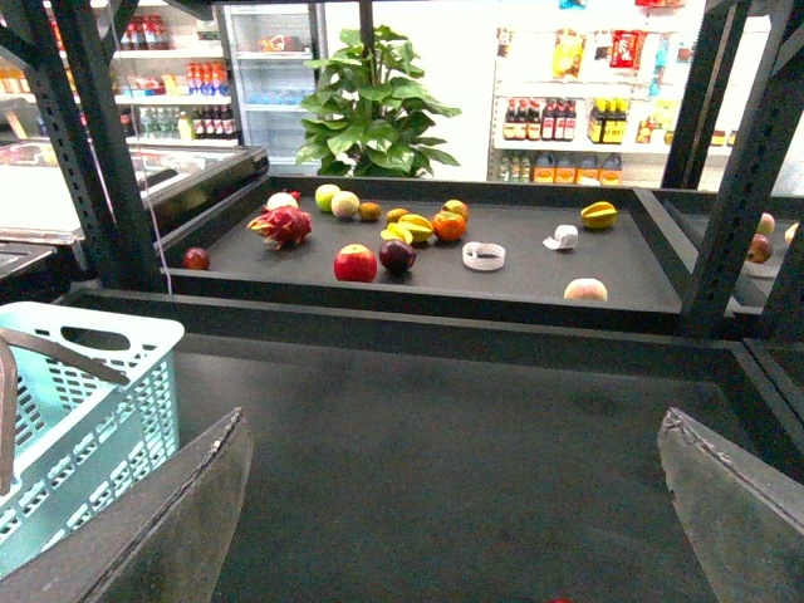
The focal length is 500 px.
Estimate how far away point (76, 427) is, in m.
0.450
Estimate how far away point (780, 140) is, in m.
0.625
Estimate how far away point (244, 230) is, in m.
1.376
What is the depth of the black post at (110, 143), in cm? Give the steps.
Physical span ≈ 5.1 cm
Endpoints: (94, 148), (124, 139)
Span in pixels = sqrt((124 - 94)^2 + (148 - 139)^2) = 31 px
Distance = focal length * physical span / span in pixels = 500 * 5.1 / 31 = 82.3 cm
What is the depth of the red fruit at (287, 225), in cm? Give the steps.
Physical span ≈ 13.3 cm
Endpoints: (261, 235), (309, 218)
Span in pixels = sqrt((309 - 261)^2 + (235 - 218)^2) = 51 px
Distance = focal length * physical span / span in pixels = 500 * 13.3 / 51 = 130.4 cm
